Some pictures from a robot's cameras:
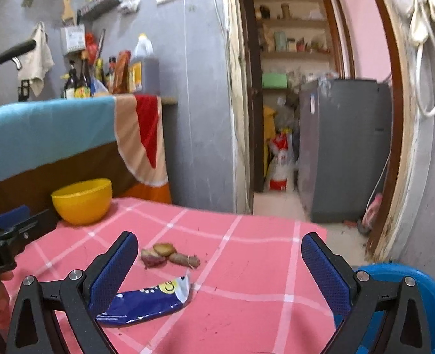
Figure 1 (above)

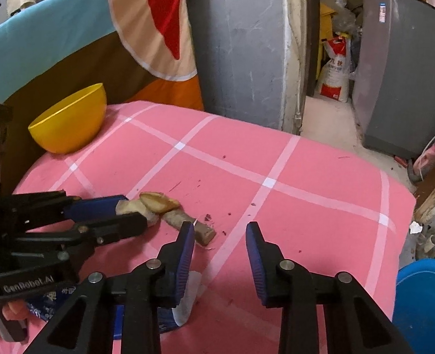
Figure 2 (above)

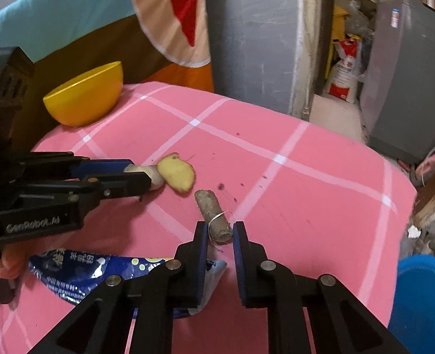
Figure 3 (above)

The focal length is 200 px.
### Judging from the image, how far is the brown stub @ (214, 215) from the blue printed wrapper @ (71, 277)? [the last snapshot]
roughly 114 mm

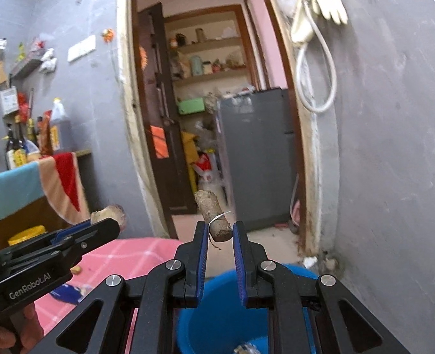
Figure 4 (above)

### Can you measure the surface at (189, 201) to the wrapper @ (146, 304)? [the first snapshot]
roughly 666 mm

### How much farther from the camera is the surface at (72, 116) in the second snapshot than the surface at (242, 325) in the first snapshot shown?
44 mm

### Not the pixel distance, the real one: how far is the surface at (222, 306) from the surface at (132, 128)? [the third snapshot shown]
roughly 209 mm

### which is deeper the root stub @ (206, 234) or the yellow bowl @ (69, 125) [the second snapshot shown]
the yellow bowl

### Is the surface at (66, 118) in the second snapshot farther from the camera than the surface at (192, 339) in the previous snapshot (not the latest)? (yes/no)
yes

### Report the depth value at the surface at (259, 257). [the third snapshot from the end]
roughly 86 mm

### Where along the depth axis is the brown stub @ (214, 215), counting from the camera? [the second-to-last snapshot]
roughly 127 mm

